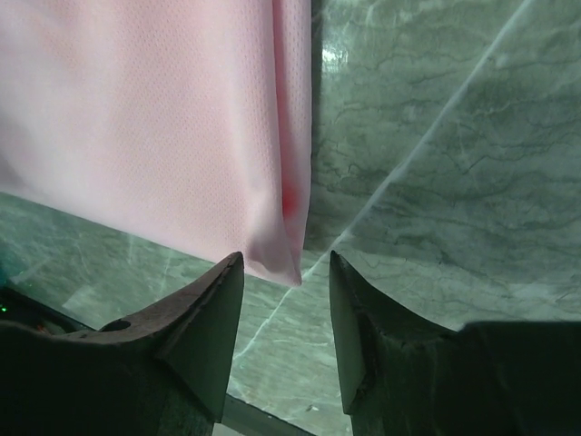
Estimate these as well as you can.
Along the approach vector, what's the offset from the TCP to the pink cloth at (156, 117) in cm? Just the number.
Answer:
3.4
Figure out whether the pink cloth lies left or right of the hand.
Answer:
left
